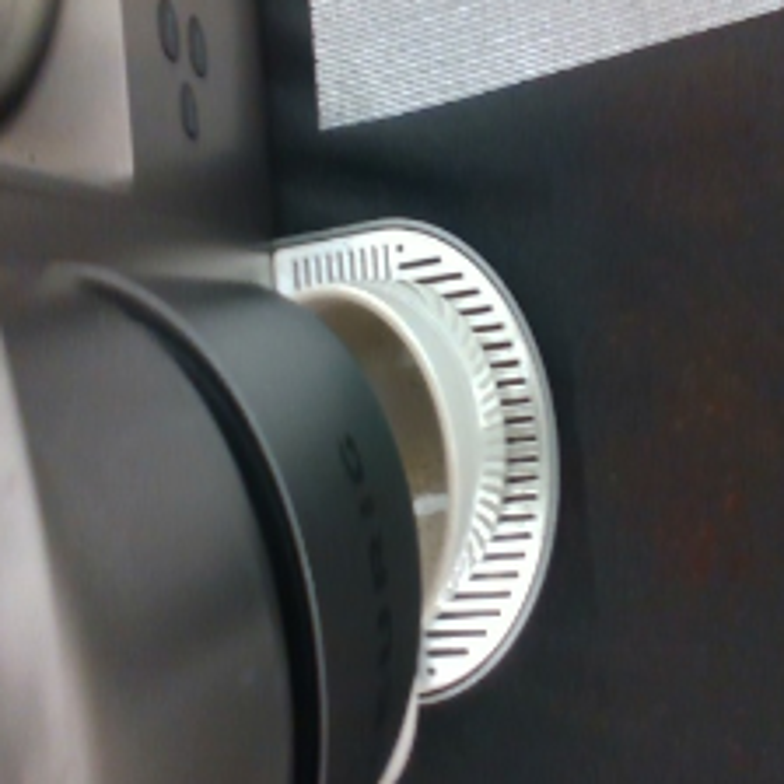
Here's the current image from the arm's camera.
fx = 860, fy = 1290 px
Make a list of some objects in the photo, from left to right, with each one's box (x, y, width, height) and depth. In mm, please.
1. black coffee machine: [0, 0, 560, 784]; 152 mm
2. white cup: [298, 284, 185, 342]; 394 mm

